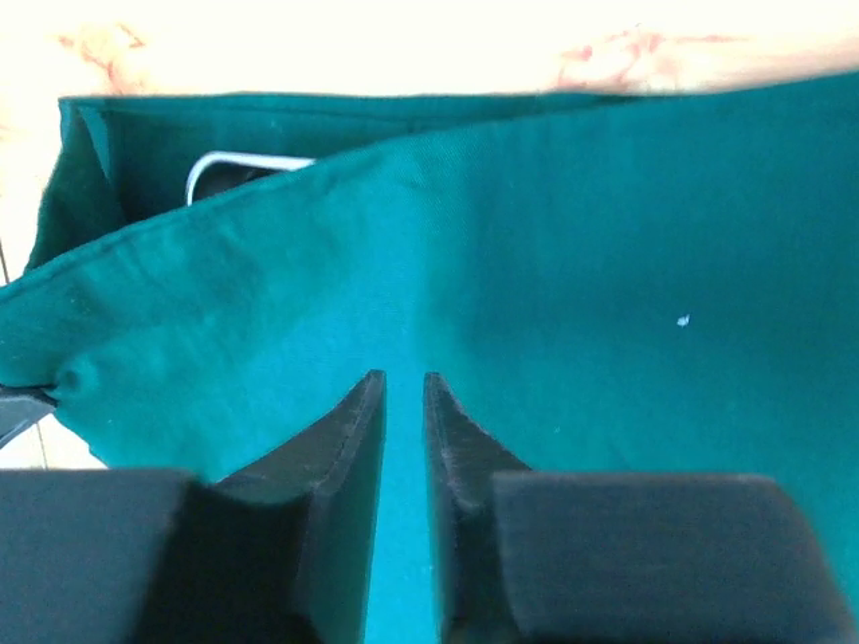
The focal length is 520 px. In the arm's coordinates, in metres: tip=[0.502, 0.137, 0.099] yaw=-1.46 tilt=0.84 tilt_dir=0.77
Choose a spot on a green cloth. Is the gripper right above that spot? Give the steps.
Green cloth: at (524, 247)
Spot straight below the gripper: (502, 337)
Offset right in the picture ~ 0.007 m
Offset up in the picture ~ 0.035 m
Picture right, in the arm's axes = (cos(yaw), sin(yaw)) = (cos(-1.46), sin(-1.46)) = (0.111, -0.994)
Picture up, in the arm's axes = (-sin(yaw), cos(yaw)) = (0.994, 0.111)
Move = offset right * picture right + offset up * picture up = 0.007 * (0.111, -0.994) + 0.035 * (0.994, 0.111) = (0.036, -0.003) m
Goal = tip + move = (0.502, 0.137) + (0.036, -0.003) = (0.538, 0.134) m
Distance to move = sqrt(0.036**2 + (-0.003)**2) = 0.036 m
Lined up (within 0.02 m)? 0.036 >= 0.02, so no
